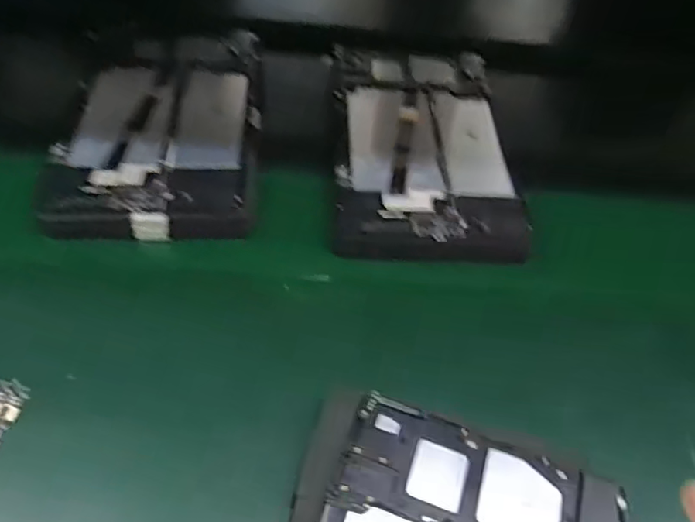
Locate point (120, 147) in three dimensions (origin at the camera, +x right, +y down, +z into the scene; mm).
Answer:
(-178, -89, 436)

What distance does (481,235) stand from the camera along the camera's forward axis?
0.415 meters

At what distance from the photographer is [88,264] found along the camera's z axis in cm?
45.2

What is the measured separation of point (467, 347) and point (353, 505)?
7.84 inches

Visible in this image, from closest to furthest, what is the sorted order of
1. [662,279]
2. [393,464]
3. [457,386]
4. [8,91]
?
[393,464] < [662,279] < [457,386] < [8,91]

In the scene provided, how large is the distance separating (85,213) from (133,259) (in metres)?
0.070

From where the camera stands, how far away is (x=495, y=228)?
16.50 inches

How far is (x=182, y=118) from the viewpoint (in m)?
0.458

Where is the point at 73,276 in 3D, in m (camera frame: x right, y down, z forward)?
(-0.221, 0.013, 0.449)

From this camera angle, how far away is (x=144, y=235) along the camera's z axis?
413mm

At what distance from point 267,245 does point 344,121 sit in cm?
12.6

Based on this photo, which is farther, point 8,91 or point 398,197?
point 8,91

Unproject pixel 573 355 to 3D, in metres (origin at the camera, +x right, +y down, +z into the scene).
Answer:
(0.170, 0.072, 0.420)

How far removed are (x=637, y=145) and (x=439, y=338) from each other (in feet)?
1.551

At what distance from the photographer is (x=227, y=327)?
19.09 inches

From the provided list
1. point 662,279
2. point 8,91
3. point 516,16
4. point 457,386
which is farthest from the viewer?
point 8,91

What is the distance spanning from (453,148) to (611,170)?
41.3cm

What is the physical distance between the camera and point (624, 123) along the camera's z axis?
29.86 inches

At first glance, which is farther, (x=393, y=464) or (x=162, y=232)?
(x=162, y=232)

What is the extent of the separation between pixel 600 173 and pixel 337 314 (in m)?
0.507

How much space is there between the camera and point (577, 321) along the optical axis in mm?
424

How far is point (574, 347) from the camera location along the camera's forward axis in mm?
421
